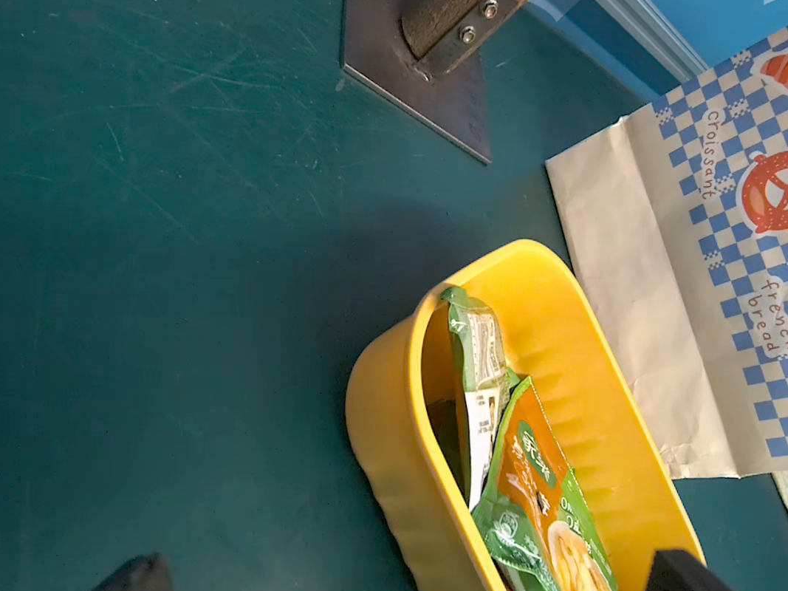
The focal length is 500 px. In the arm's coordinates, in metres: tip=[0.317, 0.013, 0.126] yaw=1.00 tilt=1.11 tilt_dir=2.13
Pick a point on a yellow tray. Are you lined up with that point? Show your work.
Yellow tray: pixel (523, 282)
Going straight down, the gripper lands at: (199, 546)
Offset right in the picture ≈ 0.139 m
Offset up in the picture ≈ 0.120 m
Picture right, in the arm's axes = (cos(yaw), sin(yaw)) = (cos(1.00), sin(1.00)) = (0.540, 0.841)
Picture up, in the arm's axes = (-sin(yaw), cos(yaw)) = (-0.841, 0.540)
Move = offset right · picture right + offset up · picture up = 0.139 · (0.540, 0.841) + 0.120 · (-0.841, 0.540) = (-0.026, 0.182) m
New position = tip + move = (0.317, 0.013) + (-0.026, 0.182) = (0.291, 0.195) m
Distance to move = √((-0.026)² + 0.182²) = 0.184 m
Lined up (within 0.02 m)? 0.184 ≥ 0.02, so no
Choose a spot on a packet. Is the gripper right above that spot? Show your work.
Packet: pixel (533, 519)
Going straight down, the gripper lands at: (199, 546)
Offset right in the picture ≈ 0.124 m
Offset up in the picture ≈ 0.008 m
Picture right, in the arm's axes = (cos(yaw), sin(yaw)) = (cos(1.00), sin(1.00)) = (0.540, 0.841)
Picture up, in the arm's axes = (-sin(yaw), cos(yaw)) = (-0.841, 0.540)
Move = offset right · picture right + offset up · picture up = 0.124 · (0.540, 0.841) + 0.008 · (-0.841, 0.540) = (0.060, 0.109) m
New position = tip + move = (0.317, 0.013) + (0.060, 0.109) = (0.377, 0.122) m
Distance to move = √(0.060² + 0.109²) = 0.124 m
Lined up (within 0.02 m)? 0.124 ≥ 0.02, so no
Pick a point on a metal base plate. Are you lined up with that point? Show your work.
Metal base plate: pixel (444, 103)
Going straight down, the gripper lands at: (199, 546)
Offset right in the picture ≈ 0.118 m
Offset up in the picture ≈ 0.257 m
Picture right, in the arm's axes = (cos(yaw), sin(yaw)) = (cos(1.00), sin(1.00)) = (0.540, 0.841)
Picture up, in the arm's axes = (-sin(yaw), cos(yaw)) = (-0.841, 0.540)
Move = offset right · picture right + offset up · picture up = 0.118 · (0.540, 0.841) + 0.257 · (-0.841, 0.540) = (-0.152, 0.238) m
New position = tip + move = (0.317, 0.013) + (-0.152, 0.238) = (0.165, 0.251) m
Distance to move = √((-0.152)² + 0.238²) = 0.282 m
Lined up (within 0.02 m)? 0.282 ≥ 0.02, so no
